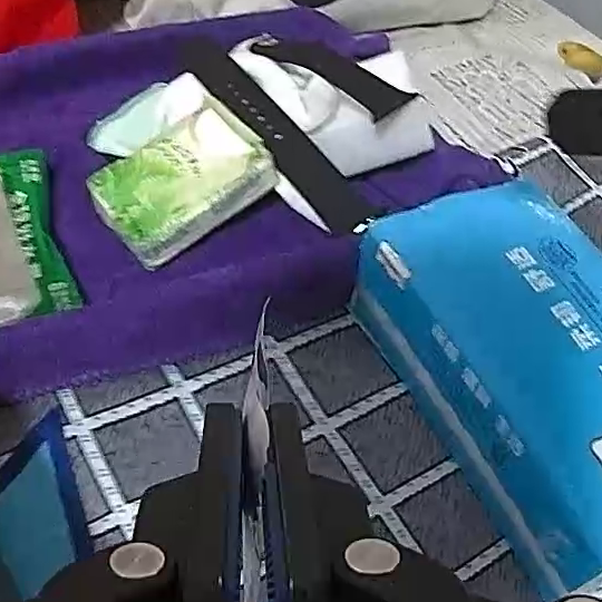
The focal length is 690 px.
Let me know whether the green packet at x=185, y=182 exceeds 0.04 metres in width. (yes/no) yes
